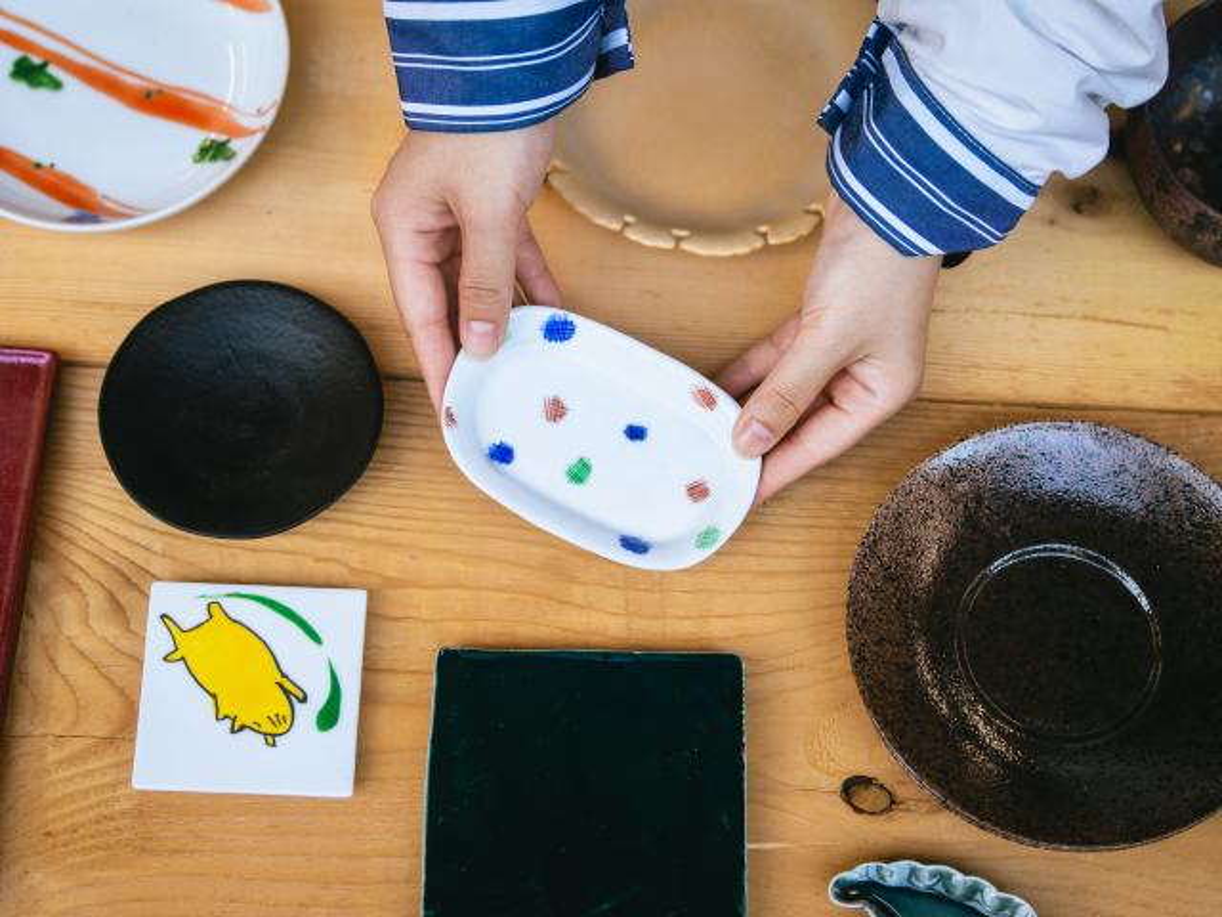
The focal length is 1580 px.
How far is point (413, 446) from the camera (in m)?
0.75
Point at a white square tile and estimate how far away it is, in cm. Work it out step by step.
Position in the image: (251, 690)
Edges: (140, 721), (359, 660)
Apparent span = √((359 − 140)² + (721 − 660)²) = 227 px
True span ≈ 10.3 cm
Distance = focal length × true span / apparent span = 1580 × 10.3 / 227 = 71.7 cm
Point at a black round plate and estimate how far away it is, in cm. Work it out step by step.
Position in the image: (241, 409)
Edges: (102, 438), (379, 381)
Apparent span = √((379 − 102)² + (438 − 381)²) = 283 px
True span ≈ 13.1 cm
Distance = focal length × true span / apparent span = 1580 × 13.1 / 283 = 73.1 cm
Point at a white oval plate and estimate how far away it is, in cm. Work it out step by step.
Position in the image: (602, 440)
Edges: (457, 367), (743, 516)
Apparent span = √((743 − 457)² + (516 − 367)²) = 322 px
True span ≈ 15.1 cm
Distance = focal length × true span / apparent span = 1580 × 15.1 / 322 = 74.1 cm
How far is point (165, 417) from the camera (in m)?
0.73
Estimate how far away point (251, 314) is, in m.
0.74
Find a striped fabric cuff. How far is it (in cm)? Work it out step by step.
Position in the image: (915, 159)
Edges: (844, 79), (990, 245)
Apparent span = √((990 − 844)² + (245 − 79)²) = 221 px
True span ≈ 9.5 cm
Distance = focal length × true span / apparent span = 1580 × 9.5 / 221 = 67.9 cm
